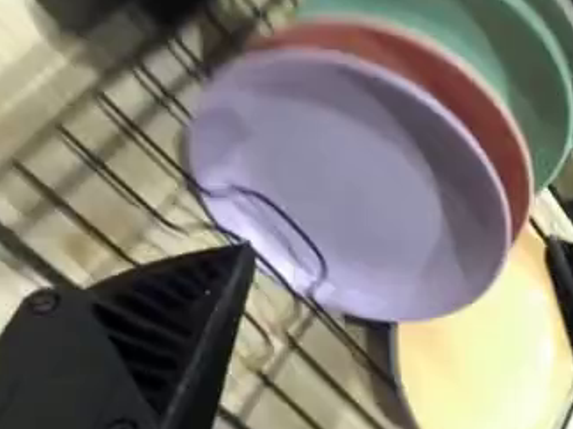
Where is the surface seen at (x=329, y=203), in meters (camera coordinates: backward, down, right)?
(-0.359, -0.006, 0.024)

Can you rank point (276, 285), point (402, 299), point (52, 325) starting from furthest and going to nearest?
point (276, 285)
point (402, 299)
point (52, 325)

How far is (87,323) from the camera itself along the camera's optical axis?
0.161m

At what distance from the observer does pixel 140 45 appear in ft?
1.263

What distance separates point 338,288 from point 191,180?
107mm

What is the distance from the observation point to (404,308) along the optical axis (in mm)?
375

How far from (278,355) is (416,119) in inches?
7.30

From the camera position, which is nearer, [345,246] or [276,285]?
[345,246]

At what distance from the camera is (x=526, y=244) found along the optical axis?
0.462 m

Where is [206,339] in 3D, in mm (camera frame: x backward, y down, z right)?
(-160, 30, -19)

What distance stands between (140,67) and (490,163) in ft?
0.688

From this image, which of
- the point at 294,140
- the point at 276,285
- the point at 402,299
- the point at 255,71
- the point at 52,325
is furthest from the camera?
the point at 276,285

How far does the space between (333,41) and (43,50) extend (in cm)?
16.1

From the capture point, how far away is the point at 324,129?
1.075 ft

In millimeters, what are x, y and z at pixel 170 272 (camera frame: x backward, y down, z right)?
(-179, 15, -30)

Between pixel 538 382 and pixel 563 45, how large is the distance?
265 millimetres

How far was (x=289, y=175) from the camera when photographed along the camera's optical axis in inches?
14.08

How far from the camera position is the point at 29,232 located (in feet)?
1.147

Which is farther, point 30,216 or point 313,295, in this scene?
point 313,295

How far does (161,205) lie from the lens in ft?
1.255

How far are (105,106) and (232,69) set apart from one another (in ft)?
0.311

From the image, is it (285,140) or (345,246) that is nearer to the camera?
(285,140)

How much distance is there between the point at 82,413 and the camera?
13.6cm
